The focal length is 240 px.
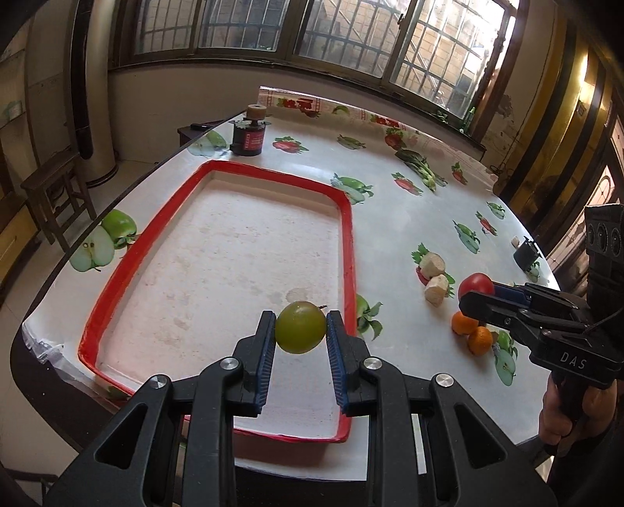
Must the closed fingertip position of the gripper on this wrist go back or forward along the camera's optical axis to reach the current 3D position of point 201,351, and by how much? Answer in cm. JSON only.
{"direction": "forward", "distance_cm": 3.9}

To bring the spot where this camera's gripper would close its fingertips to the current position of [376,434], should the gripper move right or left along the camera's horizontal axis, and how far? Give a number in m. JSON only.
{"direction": "right", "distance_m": 0.021}

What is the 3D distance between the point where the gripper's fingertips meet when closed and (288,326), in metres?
0.017

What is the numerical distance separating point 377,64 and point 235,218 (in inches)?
61.32

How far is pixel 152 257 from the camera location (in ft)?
0.702

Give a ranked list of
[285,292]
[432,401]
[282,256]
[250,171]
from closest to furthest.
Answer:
[432,401] → [285,292] → [282,256] → [250,171]

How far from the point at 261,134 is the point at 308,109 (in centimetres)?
23.5

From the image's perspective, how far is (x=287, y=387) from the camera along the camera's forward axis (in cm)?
16.8

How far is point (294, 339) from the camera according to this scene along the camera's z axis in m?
0.113

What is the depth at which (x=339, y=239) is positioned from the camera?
29.5cm

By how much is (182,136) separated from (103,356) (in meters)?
1.278

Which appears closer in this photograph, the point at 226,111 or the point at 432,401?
the point at 432,401

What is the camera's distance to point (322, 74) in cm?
107.2

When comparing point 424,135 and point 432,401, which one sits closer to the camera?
point 432,401

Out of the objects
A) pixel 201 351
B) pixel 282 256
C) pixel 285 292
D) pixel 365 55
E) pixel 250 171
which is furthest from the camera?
pixel 365 55

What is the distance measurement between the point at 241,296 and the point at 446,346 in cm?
23.1

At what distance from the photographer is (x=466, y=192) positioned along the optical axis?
597 mm

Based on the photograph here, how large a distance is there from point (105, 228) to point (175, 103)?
5.250 feet

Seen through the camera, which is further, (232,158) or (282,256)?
(232,158)

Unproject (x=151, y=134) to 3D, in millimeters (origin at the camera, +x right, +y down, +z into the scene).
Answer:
(-1148, -940, 1422)

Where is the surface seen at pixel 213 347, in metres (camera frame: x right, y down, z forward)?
(-0.069, 0.074, 0.175)

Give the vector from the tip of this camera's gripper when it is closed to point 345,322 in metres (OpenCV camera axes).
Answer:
(0.041, 0.024, 0.072)

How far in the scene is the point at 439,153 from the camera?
0.641m

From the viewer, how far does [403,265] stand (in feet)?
0.974

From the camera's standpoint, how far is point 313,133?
1.839 feet

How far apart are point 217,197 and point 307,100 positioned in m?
0.412

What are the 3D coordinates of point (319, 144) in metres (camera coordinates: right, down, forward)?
(0.045, -0.257, 0.511)
